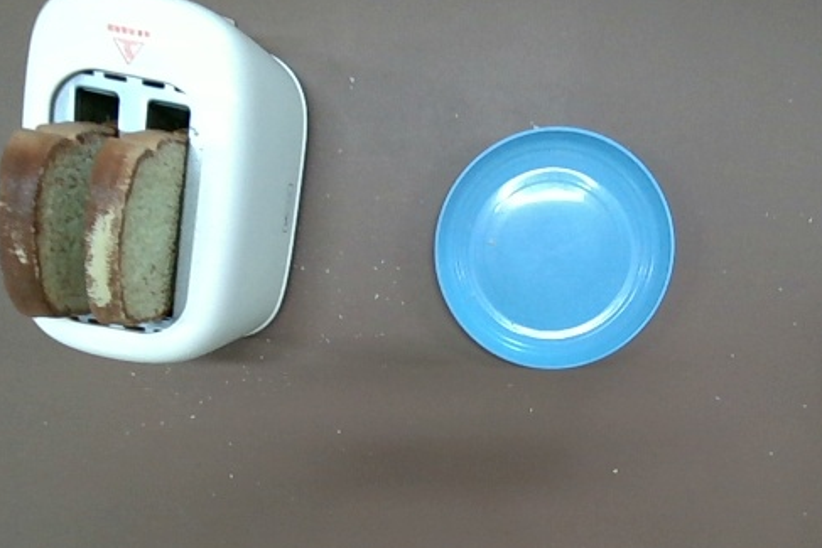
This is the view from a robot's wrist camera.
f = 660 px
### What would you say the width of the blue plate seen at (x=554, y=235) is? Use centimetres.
about 19.7 cm

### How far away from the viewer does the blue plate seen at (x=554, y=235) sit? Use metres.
about 0.554 m

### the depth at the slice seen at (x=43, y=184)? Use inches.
about 12.7 in

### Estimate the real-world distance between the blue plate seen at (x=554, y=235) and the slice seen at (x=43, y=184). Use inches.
about 14.4 in

